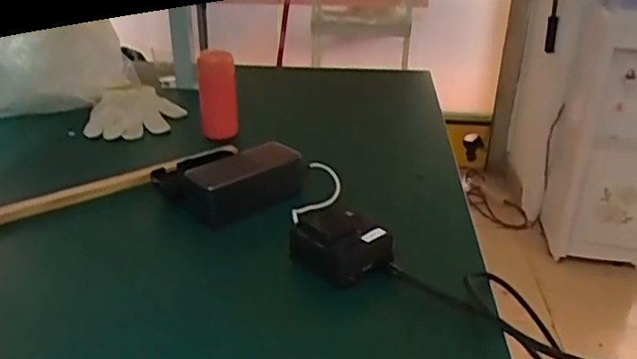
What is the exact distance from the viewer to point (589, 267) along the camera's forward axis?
1.678m

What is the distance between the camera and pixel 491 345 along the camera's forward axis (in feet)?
1.447

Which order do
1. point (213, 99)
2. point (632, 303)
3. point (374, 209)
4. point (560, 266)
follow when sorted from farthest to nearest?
point (560, 266) → point (632, 303) → point (374, 209) → point (213, 99)

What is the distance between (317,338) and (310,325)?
1.4 centimetres

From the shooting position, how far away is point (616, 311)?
5.026 feet

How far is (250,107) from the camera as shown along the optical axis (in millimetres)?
1297

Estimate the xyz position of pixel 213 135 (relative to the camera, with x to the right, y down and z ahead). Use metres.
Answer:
(-0.154, -0.064, 0.856)

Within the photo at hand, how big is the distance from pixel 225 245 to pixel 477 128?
169.4cm

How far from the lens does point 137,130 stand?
0.834 m

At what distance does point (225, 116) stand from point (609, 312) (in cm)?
122.0

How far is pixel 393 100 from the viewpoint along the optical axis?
1.051 meters

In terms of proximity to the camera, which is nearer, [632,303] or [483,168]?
[632,303]

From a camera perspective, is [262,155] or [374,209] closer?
[262,155]

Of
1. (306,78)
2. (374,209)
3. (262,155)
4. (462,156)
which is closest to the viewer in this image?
(262,155)

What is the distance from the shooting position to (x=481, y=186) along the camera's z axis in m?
2.143

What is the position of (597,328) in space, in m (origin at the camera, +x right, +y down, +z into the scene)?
(0.721, 0.383, 1.510)

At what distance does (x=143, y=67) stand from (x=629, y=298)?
1.343 m

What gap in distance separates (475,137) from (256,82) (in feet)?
3.855

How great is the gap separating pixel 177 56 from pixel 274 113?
301mm

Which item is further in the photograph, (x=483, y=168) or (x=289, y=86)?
(x=483, y=168)

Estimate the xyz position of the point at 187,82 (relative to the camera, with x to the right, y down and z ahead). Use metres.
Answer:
(-0.229, -0.170, 1.019)

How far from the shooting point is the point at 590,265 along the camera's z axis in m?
1.684

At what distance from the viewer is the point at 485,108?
7.554ft
